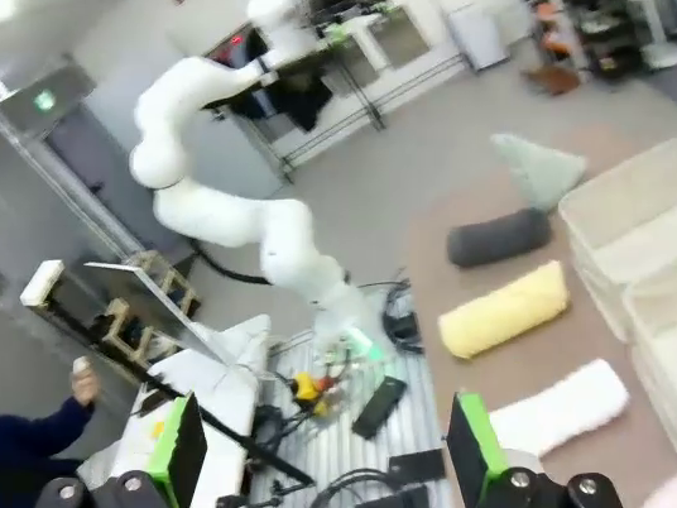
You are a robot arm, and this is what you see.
The estimated depth of the spot at (438, 154) from the camera is 3.26m.
The distance separating the spot at (374, 346) and the spot at (61, 181) is roughly 2.88m.
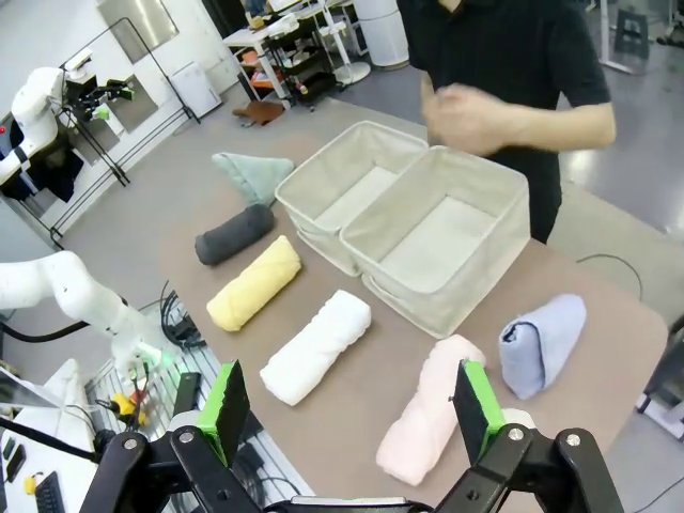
The estimated depth of the spot at (110, 210) from the camera is 3.49m.
The distance separating the spot at (369, 485) and the spot at (316, 177) is roughly 0.64m.
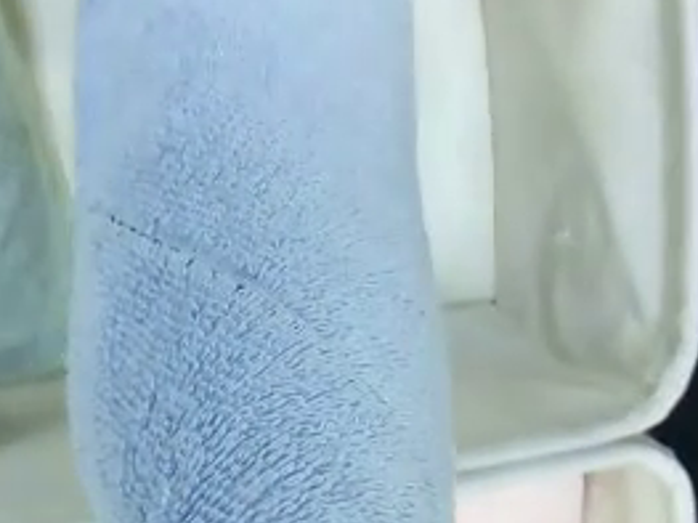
The estimated depth of the spot at (208, 497) from the camera is 0.11m.
The distance separating the spot at (287, 59) and the spot at (139, 269) is roughly 0.04m.
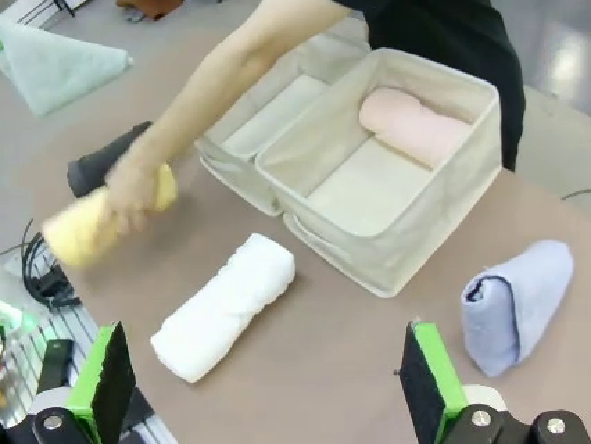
The estimated depth of the spot at (573, 364) from the camera is 0.53m.
The distance separating the spot at (434, 160) and the spot at (40, 99) is roughly 0.59m.
